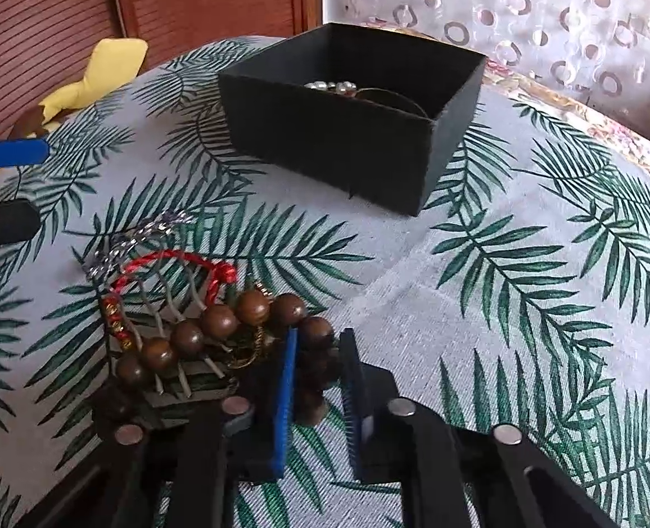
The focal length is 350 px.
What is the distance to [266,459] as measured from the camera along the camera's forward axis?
0.067 m

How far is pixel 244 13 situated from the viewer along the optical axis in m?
0.899

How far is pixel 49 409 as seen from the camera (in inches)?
4.27

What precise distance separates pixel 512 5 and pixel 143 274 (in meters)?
2.061

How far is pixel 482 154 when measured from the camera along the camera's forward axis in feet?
0.678

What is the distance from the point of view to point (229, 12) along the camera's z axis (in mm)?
853

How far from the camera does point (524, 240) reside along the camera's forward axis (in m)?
0.161

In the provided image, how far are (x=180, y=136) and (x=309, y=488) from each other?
0.238 metres

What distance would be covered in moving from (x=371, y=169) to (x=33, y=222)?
0.156m

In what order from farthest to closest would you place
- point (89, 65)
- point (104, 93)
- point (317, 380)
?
point (104, 93)
point (89, 65)
point (317, 380)

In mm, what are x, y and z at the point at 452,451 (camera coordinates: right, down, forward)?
(27, 40, 63)

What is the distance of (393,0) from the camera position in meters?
1.598

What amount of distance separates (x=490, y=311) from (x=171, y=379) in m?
0.135

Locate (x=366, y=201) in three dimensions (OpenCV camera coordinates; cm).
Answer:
(2.2, -3.3, 18.0)

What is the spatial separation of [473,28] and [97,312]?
2.118 meters

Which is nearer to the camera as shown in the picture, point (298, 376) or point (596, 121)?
point (298, 376)

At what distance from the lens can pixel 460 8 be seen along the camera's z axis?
56.23 inches

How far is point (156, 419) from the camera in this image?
0.366 feet

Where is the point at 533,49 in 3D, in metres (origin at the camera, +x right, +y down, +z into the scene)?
(1.146, -1.154, 1.359)

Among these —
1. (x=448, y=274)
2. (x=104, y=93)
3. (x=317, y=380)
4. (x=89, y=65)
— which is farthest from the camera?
(x=104, y=93)

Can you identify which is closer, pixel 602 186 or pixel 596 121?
pixel 602 186

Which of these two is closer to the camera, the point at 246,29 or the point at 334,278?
the point at 334,278

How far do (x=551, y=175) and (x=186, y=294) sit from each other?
23.6cm
